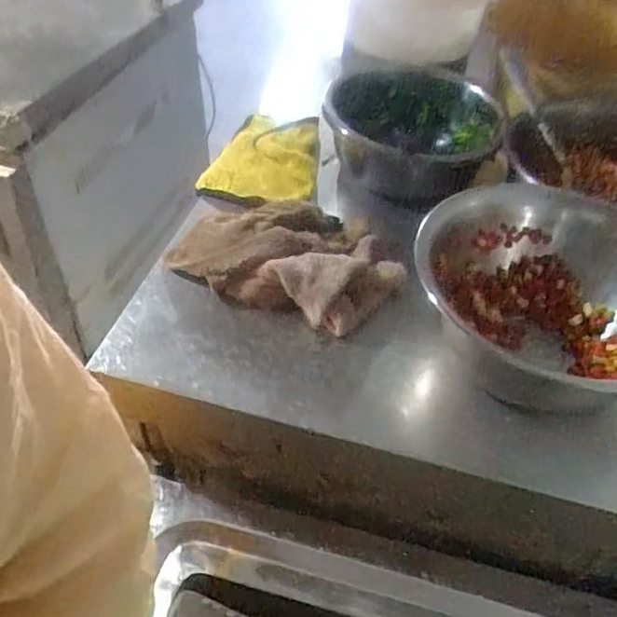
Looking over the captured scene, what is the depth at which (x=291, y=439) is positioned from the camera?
0.49 m

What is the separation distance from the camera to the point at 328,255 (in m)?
0.55

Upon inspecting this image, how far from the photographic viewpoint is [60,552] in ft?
0.98

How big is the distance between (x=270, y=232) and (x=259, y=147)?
197 millimetres

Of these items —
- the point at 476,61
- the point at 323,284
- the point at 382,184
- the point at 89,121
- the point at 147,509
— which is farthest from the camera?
the point at 89,121

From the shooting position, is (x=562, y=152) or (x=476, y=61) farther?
(x=476, y=61)

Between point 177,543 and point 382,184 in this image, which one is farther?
point 382,184

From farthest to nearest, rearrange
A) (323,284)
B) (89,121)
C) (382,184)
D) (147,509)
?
(89,121)
(382,184)
(323,284)
(147,509)

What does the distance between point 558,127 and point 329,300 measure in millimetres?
347

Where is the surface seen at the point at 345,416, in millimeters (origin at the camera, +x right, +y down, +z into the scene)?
(29, 85, 477)

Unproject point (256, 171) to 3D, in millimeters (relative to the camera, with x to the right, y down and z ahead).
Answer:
(-59, -157, 693)

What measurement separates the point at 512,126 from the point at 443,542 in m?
0.44

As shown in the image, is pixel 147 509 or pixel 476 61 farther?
pixel 476 61

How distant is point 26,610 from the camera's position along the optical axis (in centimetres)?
30.0

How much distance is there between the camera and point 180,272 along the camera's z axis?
57.4 cm

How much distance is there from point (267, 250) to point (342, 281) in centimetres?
7.3

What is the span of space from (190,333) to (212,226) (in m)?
0.11

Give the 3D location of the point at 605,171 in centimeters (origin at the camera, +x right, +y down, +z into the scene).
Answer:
(31.5, -14.6, 64.3)

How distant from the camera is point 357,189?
0.66 meters

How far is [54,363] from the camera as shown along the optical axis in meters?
0.29

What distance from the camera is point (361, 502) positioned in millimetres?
536

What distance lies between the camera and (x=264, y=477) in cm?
55.0

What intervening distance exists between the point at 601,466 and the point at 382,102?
1.604 feet
